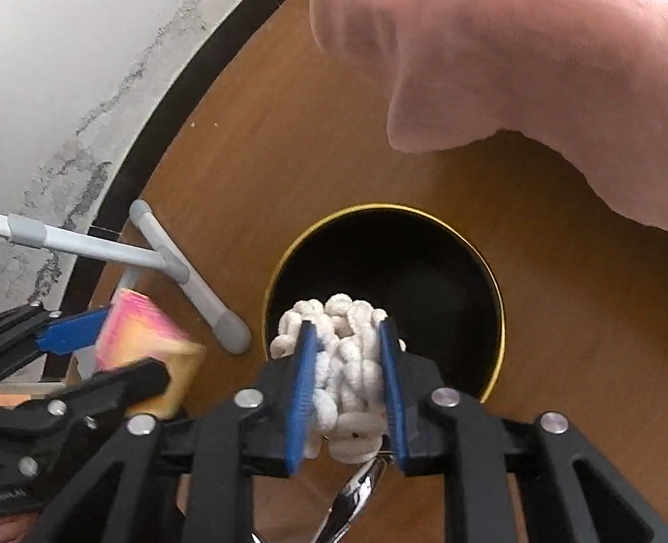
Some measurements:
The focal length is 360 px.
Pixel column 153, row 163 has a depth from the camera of 851 millimetres.
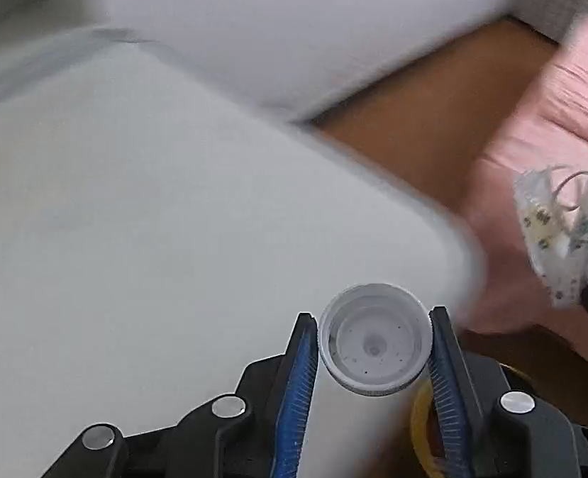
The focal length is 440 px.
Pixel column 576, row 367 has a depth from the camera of 861 millimetres.
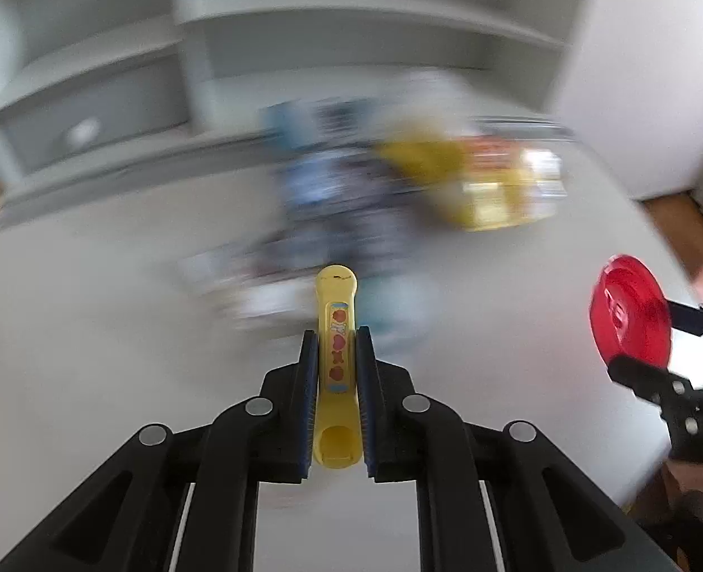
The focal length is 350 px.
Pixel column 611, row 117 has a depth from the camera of 684 millimetres.
